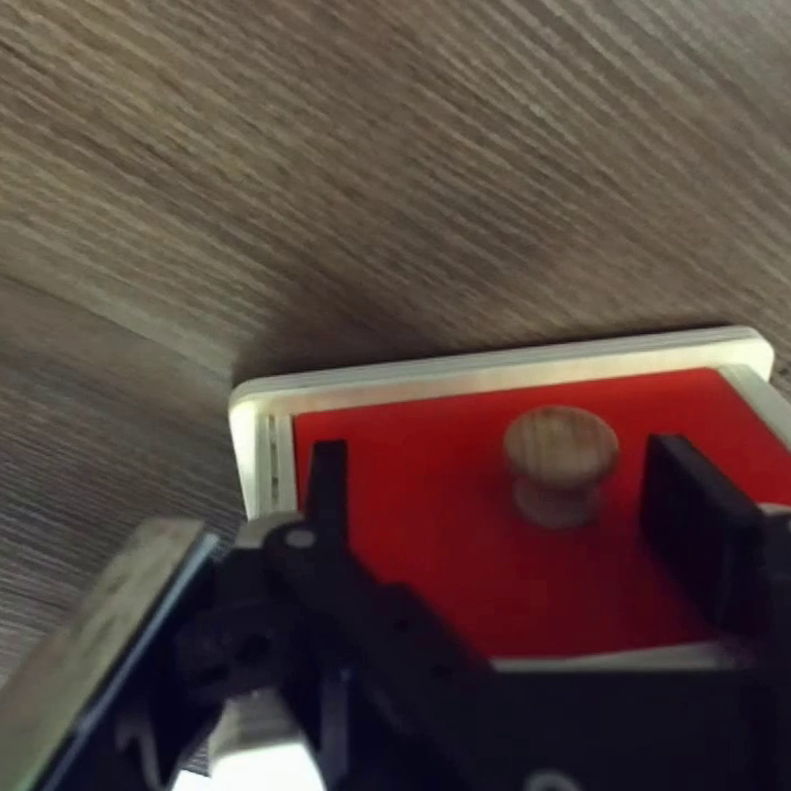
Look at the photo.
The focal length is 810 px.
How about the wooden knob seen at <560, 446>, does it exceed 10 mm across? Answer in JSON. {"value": true}
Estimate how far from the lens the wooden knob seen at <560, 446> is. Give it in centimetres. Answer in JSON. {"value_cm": 17.2}
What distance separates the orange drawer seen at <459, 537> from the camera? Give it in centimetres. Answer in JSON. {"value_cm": 17.0}
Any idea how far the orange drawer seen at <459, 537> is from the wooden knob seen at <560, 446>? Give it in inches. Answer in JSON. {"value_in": 1.1}
